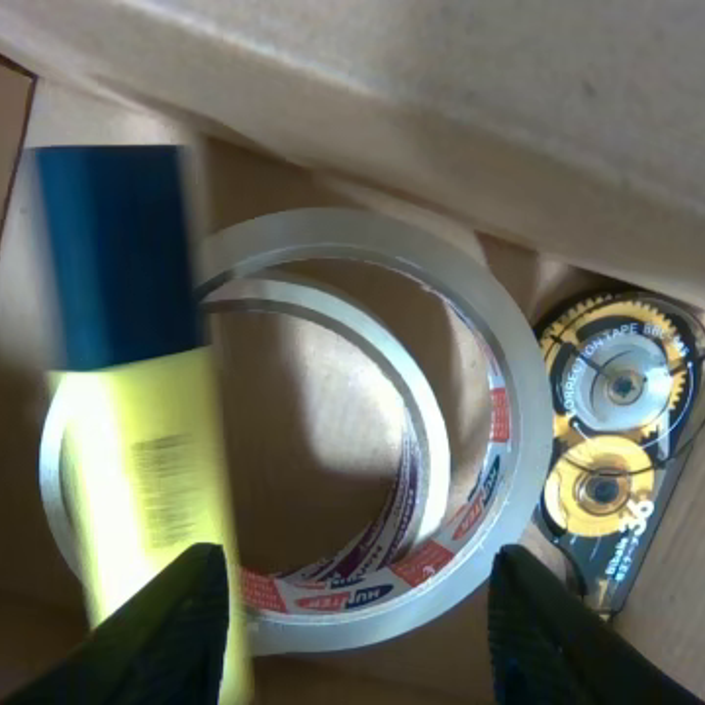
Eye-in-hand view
Vertically in the image, from the tape roll at pixel (312, 615) to the yellow highlighter at pixel (138, 388): up or down?
[A] up [B] down
Answer: A
Gripper stays still; the yellow highlighter at pixel (138, 388) moves. Left or right in the image to align?
[A] left [B] right
Answer: B
For a robot that picked up the tape roll at pixel (312, 615), which way would it carry it to reach the yellow highlighter at pixel (138, 388), left or right in the frame?
[A] right [B] left
Answer: B
